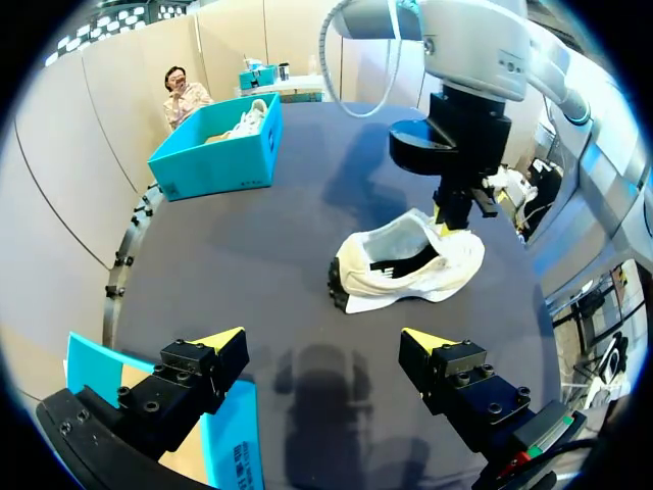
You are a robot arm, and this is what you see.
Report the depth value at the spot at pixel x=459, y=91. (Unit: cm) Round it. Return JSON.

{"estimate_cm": 11}

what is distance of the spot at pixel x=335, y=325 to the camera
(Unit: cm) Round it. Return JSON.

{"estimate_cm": 31}

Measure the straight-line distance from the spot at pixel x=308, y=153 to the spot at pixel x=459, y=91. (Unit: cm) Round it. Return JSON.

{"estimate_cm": 50}

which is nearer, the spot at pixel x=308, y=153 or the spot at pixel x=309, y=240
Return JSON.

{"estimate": "spot at pixel x=309, y=240"}

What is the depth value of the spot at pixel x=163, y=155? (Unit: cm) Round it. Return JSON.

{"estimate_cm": 41}

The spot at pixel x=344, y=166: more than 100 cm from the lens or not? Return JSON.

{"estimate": false}

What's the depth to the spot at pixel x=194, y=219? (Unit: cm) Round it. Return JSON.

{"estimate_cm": 43}

